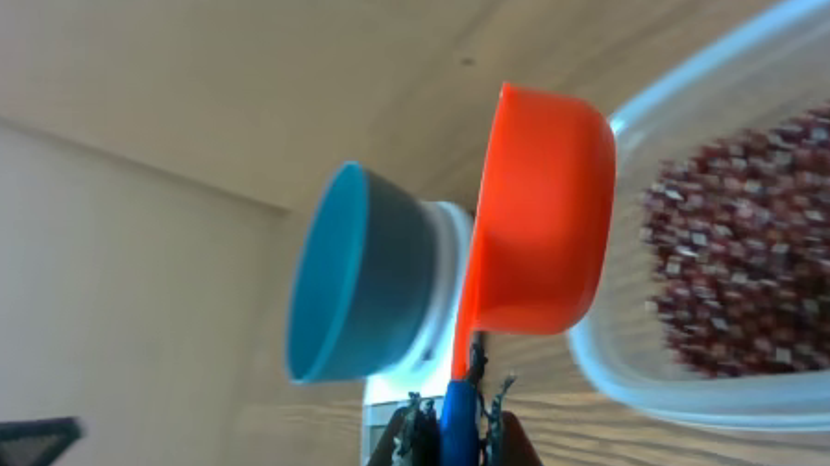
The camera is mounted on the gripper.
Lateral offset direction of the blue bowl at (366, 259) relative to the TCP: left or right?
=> left
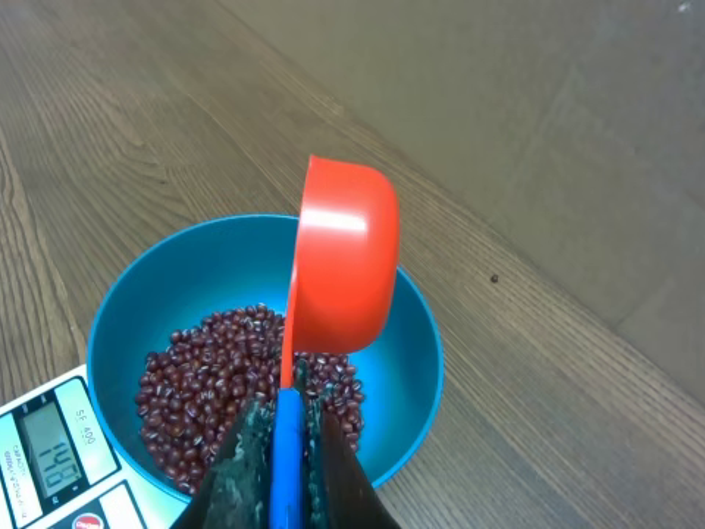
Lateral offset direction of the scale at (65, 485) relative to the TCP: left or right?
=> left
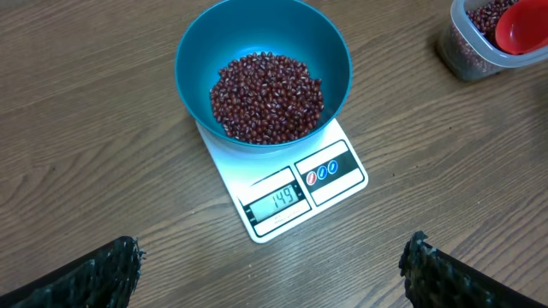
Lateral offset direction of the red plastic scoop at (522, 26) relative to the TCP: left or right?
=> right
